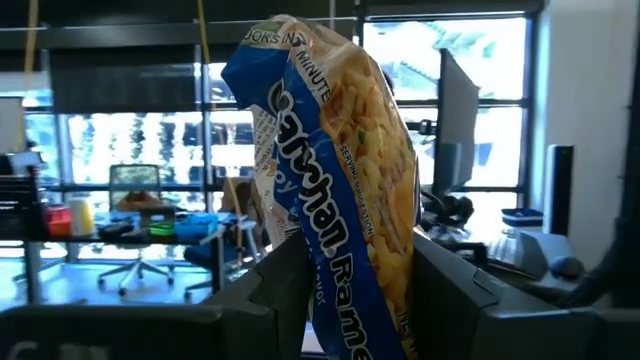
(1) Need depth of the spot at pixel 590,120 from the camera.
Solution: Depth: 2.448 meters.
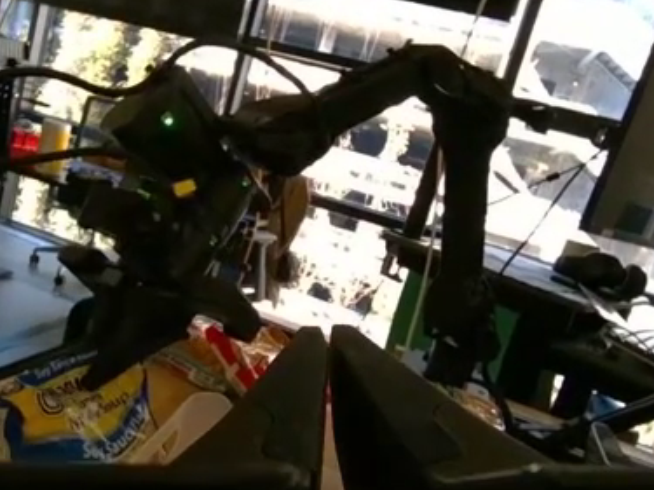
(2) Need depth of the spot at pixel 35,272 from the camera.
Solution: Depth: 3.228 meters.
